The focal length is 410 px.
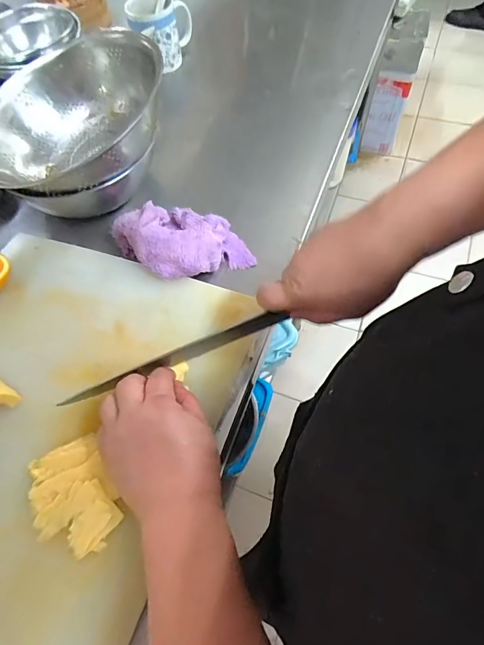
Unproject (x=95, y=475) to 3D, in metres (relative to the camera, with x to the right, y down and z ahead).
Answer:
(-0.129, 0.135, 0.357)

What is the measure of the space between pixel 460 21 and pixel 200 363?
261.2 centimetres

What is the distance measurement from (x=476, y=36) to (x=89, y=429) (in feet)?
9.060

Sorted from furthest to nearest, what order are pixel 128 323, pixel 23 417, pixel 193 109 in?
1. pixel 193 109
2. pixel 128 323
3. pixel 23 417

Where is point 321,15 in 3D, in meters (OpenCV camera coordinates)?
(0.209, -0.819, 1.096)

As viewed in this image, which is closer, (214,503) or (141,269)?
(214,503)

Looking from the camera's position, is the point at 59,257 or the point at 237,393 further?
the point at 59,257

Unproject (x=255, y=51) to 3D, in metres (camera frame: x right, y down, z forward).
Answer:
(0.039, -0.824, 1.242)

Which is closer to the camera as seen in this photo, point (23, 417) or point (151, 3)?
point (23, 417)

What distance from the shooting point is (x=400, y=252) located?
1.018ft

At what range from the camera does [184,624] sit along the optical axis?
250 millimetres

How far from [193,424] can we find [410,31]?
193.9 cm

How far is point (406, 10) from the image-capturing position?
64.02 inches

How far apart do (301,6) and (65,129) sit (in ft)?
2.768

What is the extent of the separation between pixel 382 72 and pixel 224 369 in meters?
1.481

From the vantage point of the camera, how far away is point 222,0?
3.490 feet

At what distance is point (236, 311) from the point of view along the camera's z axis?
45.8cm

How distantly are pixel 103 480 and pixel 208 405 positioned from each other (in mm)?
120

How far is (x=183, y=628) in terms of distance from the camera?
248 millimetres

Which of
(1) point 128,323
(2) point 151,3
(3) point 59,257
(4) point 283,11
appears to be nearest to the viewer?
(1) point 128,323

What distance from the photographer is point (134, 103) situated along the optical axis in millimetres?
531

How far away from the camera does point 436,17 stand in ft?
6.867

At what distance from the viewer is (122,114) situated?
22.17 inches
